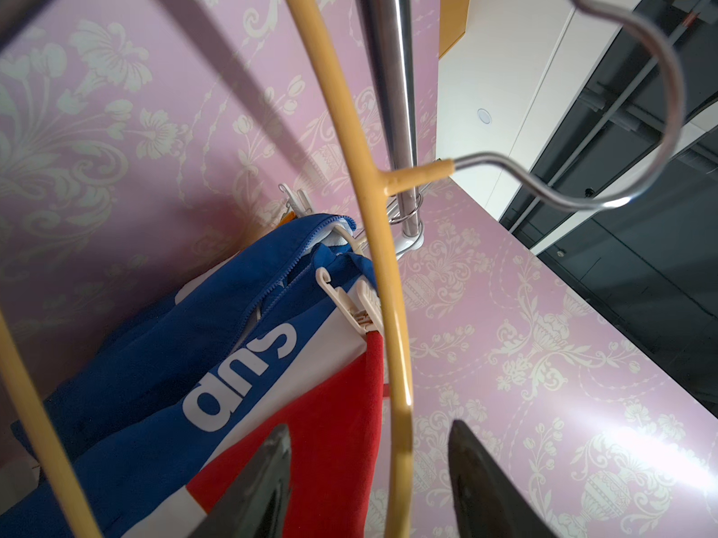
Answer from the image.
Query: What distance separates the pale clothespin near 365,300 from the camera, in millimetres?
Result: around 216 mm
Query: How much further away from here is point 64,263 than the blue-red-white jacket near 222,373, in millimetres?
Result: around 84 mm
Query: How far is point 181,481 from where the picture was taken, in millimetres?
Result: around 208 mm
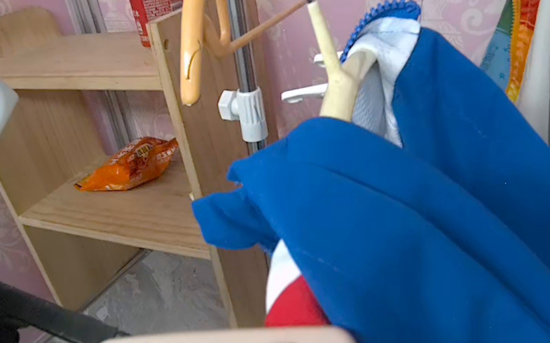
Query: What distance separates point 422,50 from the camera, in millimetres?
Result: around 211 mm
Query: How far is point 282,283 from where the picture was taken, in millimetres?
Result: around 106 mm
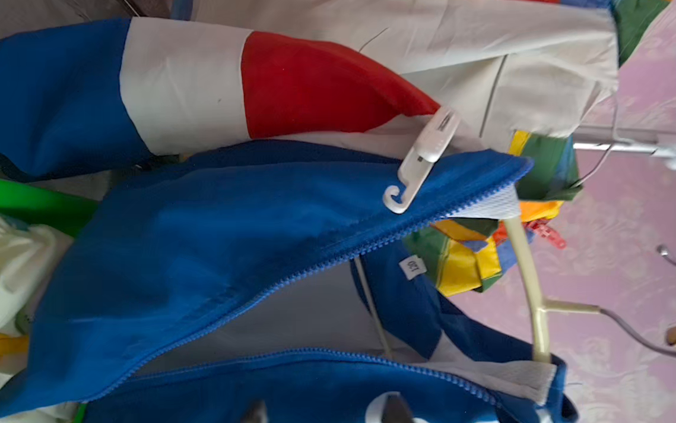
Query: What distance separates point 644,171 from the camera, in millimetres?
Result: around 851 mm
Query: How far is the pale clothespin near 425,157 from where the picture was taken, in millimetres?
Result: around 203 mm
